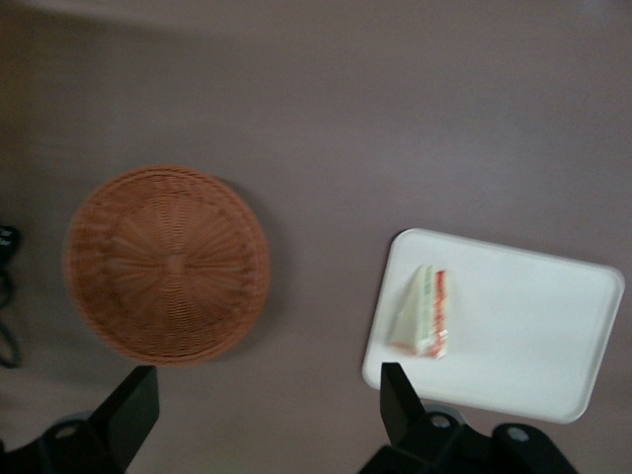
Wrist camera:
Say the depth of point (41, 200). (Unit: centimeters) Answer in a sentence. Point (41, 200) lies at roughly 59.2 cm from the camera.
Not the pixel distance, the real one: how far is point (607, 299) from point (546, 145), in centimeters? Answer in a sentence. Point (607, 299) and point (546, 145) sit about 26.8 cm from each other.
Find a sandwich. Give the pixel, then the depth in centimeters. (423, 315), 61.2 cm
Where in the image do you see the reddish-brown woven basket, and how far from the camera (in centimeters)? (169, 262), 59.2 cm
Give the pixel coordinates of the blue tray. The camera can't see the blue tray from here.
